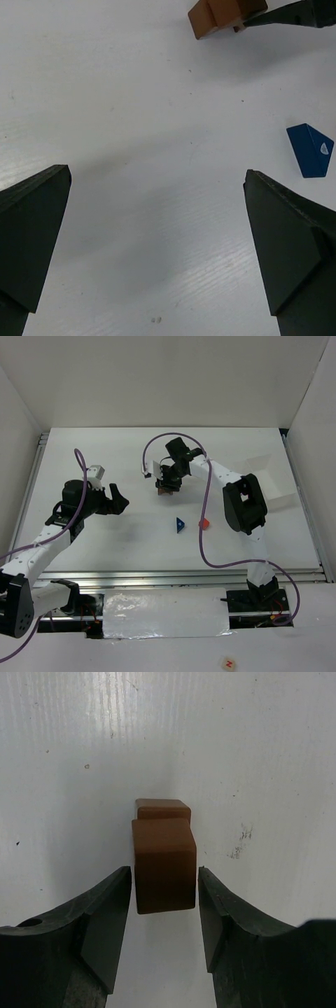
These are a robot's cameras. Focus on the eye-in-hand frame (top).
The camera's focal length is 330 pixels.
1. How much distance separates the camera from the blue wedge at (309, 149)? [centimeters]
33.2 centimeters
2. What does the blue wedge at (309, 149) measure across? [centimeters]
3.9 centimeters
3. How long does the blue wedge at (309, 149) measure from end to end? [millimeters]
56 millimeters
